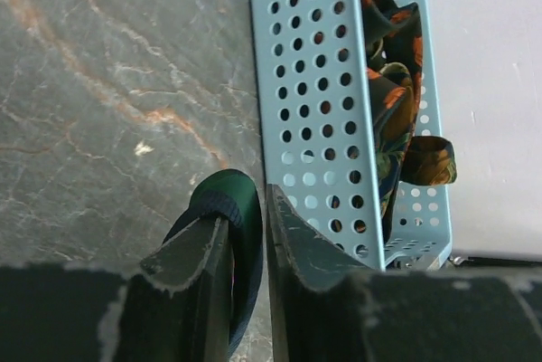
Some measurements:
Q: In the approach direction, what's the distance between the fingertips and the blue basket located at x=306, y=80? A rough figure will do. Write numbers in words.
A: One hundred twelve millimetres
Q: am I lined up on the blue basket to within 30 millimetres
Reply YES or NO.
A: NO
